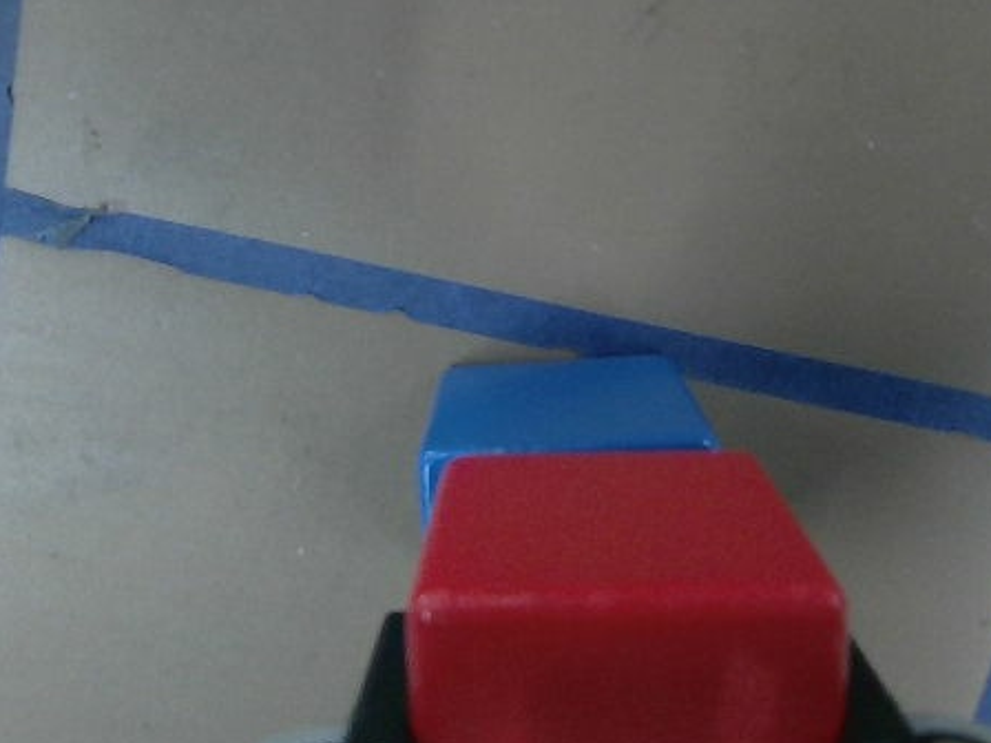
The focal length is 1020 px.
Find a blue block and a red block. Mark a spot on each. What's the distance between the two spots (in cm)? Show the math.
Blue block: pixel (607, 403), depth: about 18.6 cm
Red block: pixel (627, 615), depth: about 11.7 cm
Difference in the image plane: about 1.7 cm
Depth difference = 18.6 - 11.7 = 6.9 cm
Distance = sqrt(difference in the image plane^2 + depth difference^2) = sqrt(1.7^2 + 6.9^2) = 7.1 cm
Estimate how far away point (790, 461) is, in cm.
21.9
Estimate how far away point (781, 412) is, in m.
0.217
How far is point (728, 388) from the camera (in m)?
0.215
